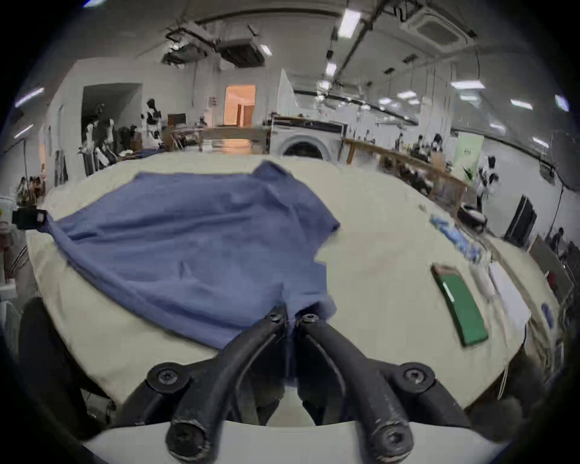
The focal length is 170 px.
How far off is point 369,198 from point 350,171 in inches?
14.37

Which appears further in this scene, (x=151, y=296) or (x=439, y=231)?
(x=439, y=231)

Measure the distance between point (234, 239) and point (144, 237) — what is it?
152 millimetres

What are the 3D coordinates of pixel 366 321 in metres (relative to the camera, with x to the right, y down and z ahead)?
(0.080, 0.094, 0.152)

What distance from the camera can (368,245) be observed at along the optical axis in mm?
268

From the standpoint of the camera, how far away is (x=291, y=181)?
375 millimetres

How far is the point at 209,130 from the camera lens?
1.314m

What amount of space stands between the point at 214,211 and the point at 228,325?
0.210m

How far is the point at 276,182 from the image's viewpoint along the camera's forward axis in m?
0.364

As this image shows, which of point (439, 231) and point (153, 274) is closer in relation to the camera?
point (153, 274)

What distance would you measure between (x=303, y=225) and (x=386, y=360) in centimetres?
21.4

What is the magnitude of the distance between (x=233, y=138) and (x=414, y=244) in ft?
5.408

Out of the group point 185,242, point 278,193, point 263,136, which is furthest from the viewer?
point 263,136

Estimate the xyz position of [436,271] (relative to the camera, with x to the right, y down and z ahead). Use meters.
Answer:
(0.252, 0.068, 0.221)

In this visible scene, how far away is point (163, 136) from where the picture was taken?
3217mm

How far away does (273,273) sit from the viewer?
7.54 inches

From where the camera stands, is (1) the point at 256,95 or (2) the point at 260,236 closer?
(2) the point at 260,236

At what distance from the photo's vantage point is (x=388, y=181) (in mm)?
764

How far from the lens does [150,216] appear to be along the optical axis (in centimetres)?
23.4

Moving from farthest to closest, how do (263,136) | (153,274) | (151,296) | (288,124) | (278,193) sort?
(263,136)
(288,124)
(278,193)
(153,274)
(151,296)

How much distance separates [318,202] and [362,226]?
0.324 feet

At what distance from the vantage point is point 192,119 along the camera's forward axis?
442.1 centimetres

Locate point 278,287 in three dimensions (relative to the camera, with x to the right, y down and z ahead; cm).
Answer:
(-1.1, 5.2, 15.6)
